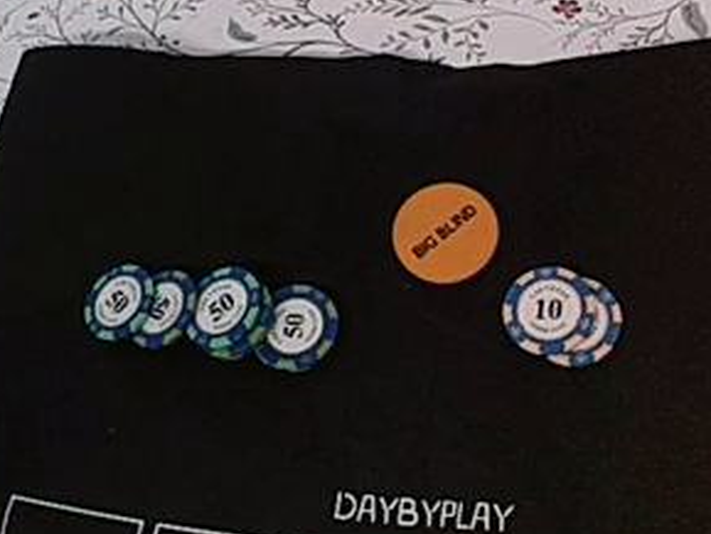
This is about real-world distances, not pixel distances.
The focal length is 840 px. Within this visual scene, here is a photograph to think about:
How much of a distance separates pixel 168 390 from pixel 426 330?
0.119 meters

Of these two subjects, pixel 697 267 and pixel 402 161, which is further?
pixel 402 161

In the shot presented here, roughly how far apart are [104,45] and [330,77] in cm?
13.6

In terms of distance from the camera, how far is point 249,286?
14.65 inches

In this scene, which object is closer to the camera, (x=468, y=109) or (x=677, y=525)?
(x=677, y=525)

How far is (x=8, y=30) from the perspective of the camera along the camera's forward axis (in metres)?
0.510

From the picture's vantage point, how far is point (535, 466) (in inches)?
12.85

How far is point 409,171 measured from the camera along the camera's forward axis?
1.304ft

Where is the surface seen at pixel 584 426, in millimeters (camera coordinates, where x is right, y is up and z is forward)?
(93, -64, 328)

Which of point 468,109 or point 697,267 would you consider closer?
point 697,267

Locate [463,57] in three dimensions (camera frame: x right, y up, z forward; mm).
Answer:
(58, 107, 427)

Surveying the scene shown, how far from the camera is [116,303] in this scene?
391mm

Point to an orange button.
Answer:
(446, 230)

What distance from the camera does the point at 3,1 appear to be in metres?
0.527

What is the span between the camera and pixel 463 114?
0.406 meters

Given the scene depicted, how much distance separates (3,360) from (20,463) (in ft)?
0.183

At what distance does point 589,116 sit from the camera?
39.0 centimetres

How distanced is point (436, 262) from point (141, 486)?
16.3 cm
